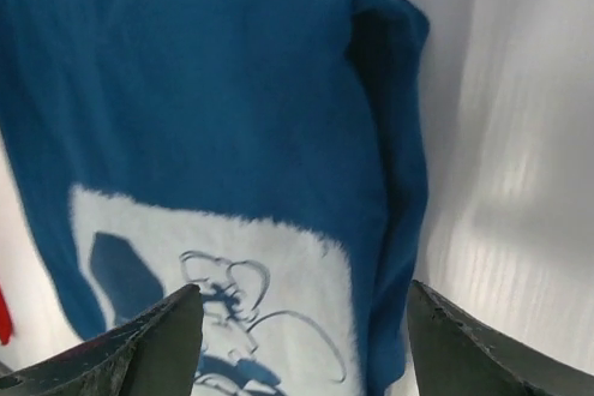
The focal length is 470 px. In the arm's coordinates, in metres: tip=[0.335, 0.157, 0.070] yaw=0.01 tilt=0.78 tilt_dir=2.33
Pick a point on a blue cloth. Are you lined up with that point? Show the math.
Blue cloth: at (210, 131)
Going straight down, the gripper lands at: (346, 267)
Error right in the image ≈ -0.062 m
Error up in the image ≈ 0.045 m
Image right, in the arm's axes = (cos(yaw), sin(yaw)) = (cos(0.01), sin(0.01)) = (1.000, 0.010)
Image up, in the arm's axes = (-sin(yaw), cos(yaw)) = (-0.010, 1.000)
Move = error right × image right + error up × image up = -0.062 × (1.000, 0.010) + 0.045 × (-0.010, 1.000) = (-0.062, 0.044) m
Target = tip + move = (0.335, 0.157) + (-0.062, 0.044) = (0.273, 0.201) m
Distance to move = √((-0.062)² + 0.044²) = 0.076 m
Lined up (within 0.02 m)? 0.076 ≥ 0.02, so no
